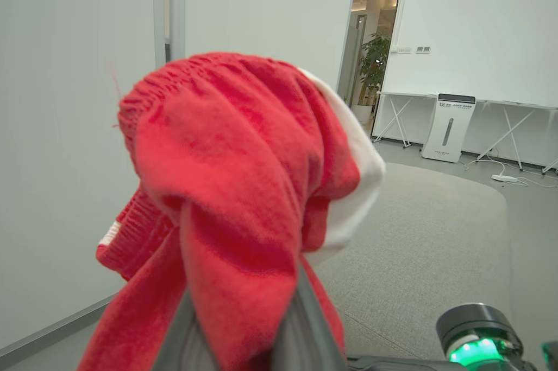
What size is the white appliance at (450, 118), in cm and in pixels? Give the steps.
Physical size ~ 62.8 cm
Edge pixels: (438, 159), (458, 95)
Size in pixels = sqrt((458 - 438)**2 + (159 - 95)**2) = 67 px
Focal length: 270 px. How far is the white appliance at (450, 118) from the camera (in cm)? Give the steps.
Distance = focal length * physical size / size in pixels = 270 * 62.8 / 67 = 253.1 cm
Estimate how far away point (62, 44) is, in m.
0.474
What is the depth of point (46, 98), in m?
0.483
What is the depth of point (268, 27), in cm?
83.0
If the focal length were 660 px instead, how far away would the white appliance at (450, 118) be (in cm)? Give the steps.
Distance = focal length * physical size / size in pixels = 660 * 62.8 / 67 = 618.6 cm
